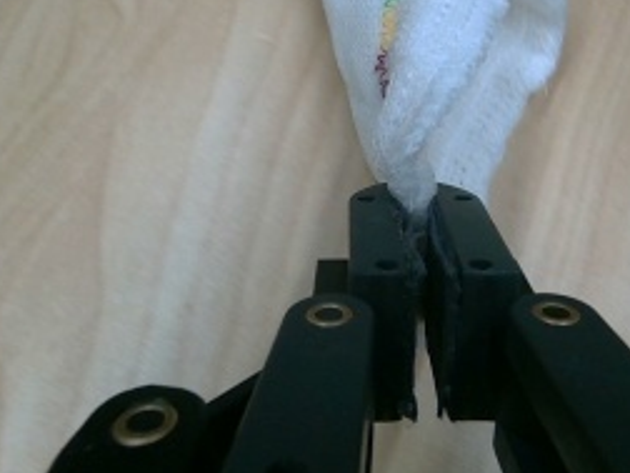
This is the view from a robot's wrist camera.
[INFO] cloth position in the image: <443, 58>
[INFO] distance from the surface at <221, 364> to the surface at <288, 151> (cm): 5.5
